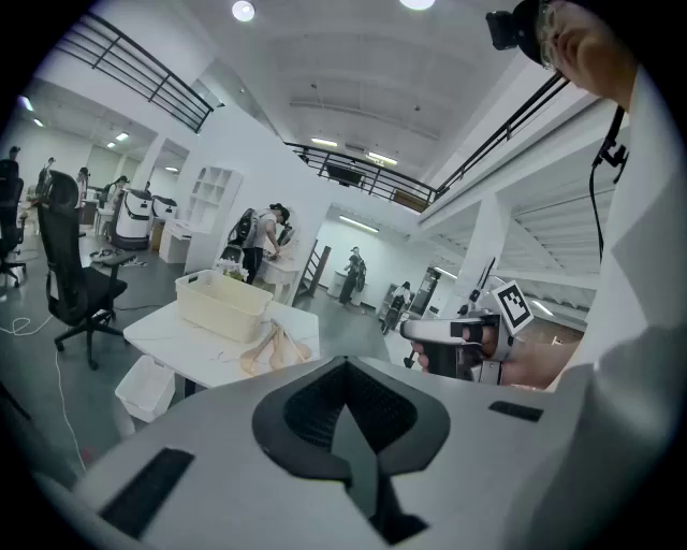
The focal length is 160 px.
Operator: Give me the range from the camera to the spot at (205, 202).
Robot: ~231 cm
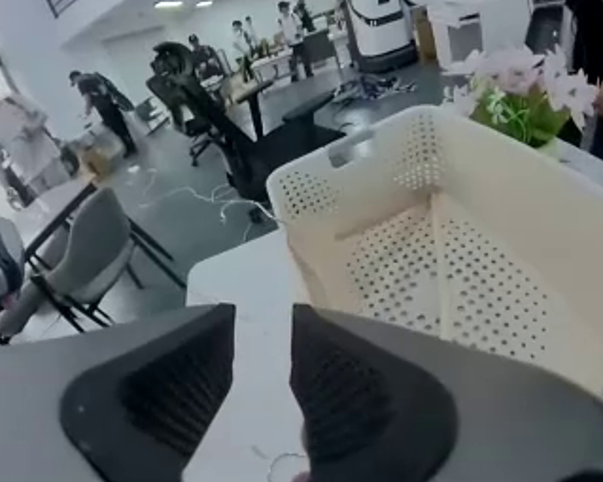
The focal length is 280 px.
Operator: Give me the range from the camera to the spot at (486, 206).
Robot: ~33 cm
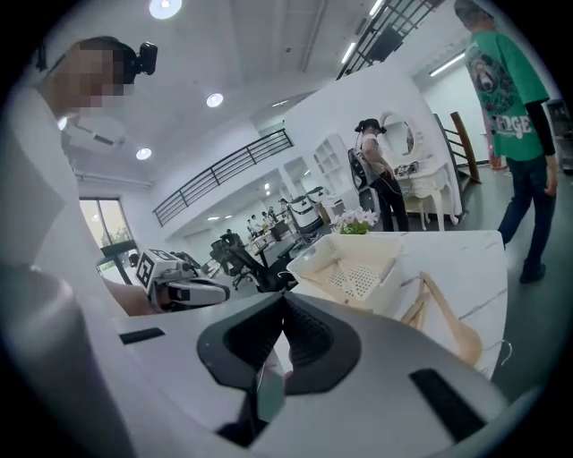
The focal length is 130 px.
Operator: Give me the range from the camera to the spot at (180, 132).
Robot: ~321 cm
